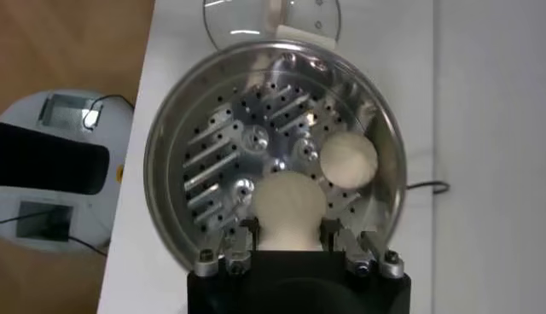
Okay, the spot at pixel x=461, y=299 versus the spot at pixel x=344, y=72: which one's closer to the camera?
The spot at pixel x=344, y=72.
Depth to the spot at pixel x=412, y=287, please. Roughly is fine.
52 cm.
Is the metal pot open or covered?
Open
Give the depth of the perforated tray at x=222, y=161 relative to the camera. Roughly is fine.
38 cm.
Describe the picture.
A gripper with a pale, rounded bun-like object between its fingers is over a metal steamer with a perforated base, where another similar object sits, on a white table.
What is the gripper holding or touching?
The gripper has a pale, rounded, bun-like object between its fingers.
